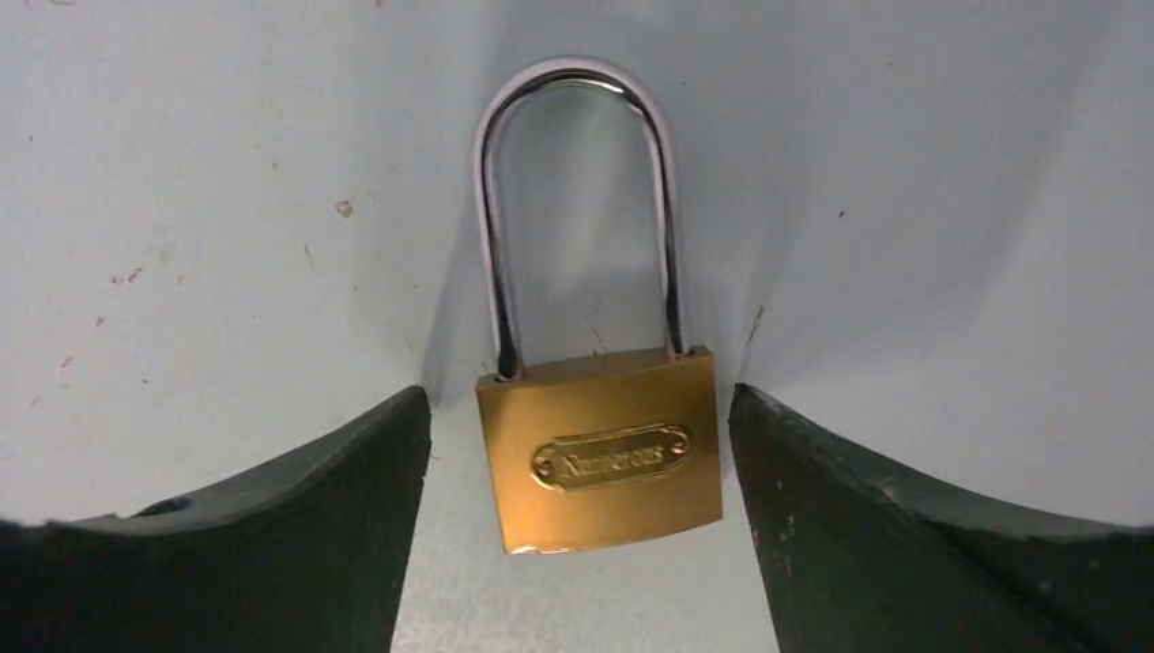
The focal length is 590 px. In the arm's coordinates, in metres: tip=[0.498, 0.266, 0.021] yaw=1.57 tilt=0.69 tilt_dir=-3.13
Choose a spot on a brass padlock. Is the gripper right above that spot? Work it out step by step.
Brass padlock: at (599, 422)
Spot straight below the gripper: (579, 395)
Gap right in the image: about 0.004 m
Gap up in the image: about -0.003 m
Image right, in the arm's axes = (cos(yaw), sin(yaw)) = (cos(1.57), sin(1.57)) = (0.001, 1.000)
Image up, in the arm's axes = (-sin(yaw), cos(yaw)) = (-1.000, 0.001)
Move = gap right * image right + gap up * image up = 0.004 * (0.001, 1.000) + (-0.003) * (-1.000, 0.001) = (0.003, 0.004) m
New position = tip + move = (0.498, 0.266) + (0.003, 0.004) = (0.501, 0.270) m
Length of the move = sqrt(0.003^2 + 0.004^2) = 0.005 m
Lined up (within 0.02 m)? 0.005 < 0.02, so yes
